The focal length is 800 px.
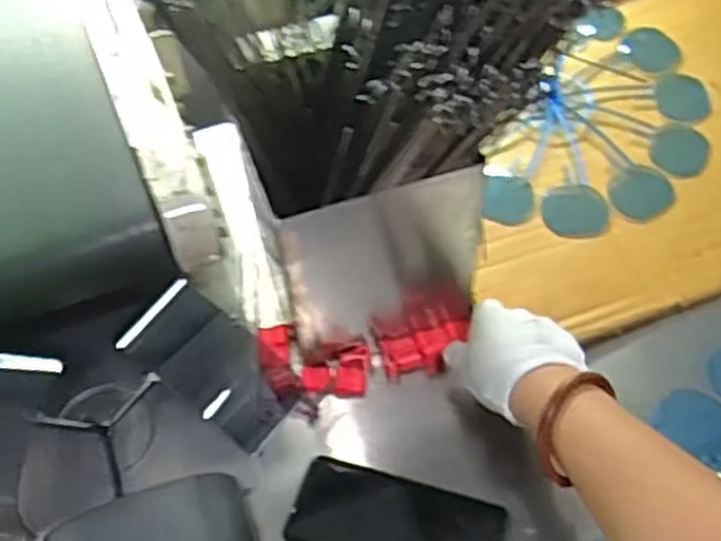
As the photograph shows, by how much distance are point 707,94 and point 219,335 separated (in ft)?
1.853

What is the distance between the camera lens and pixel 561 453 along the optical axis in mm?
483

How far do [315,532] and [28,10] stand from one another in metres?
0.515

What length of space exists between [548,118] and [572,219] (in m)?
0.128

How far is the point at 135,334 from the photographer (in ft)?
2.089

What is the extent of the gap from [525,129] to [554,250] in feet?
0.476

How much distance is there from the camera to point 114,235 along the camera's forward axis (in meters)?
0.659

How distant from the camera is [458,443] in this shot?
2.191ft

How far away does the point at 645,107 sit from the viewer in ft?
2.733

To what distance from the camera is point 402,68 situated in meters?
0.469

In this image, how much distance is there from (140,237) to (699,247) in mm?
491

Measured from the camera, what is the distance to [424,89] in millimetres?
467

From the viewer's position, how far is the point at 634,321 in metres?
0.693

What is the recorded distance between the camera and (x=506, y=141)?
809 millimetres

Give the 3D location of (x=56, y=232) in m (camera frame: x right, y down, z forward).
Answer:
(-0.241, -0.026, 0.663)

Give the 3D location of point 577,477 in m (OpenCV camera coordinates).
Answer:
(0.133, 0.128, 0.471)

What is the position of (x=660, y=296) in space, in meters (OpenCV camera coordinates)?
(0.267, 0.026, 0.693)
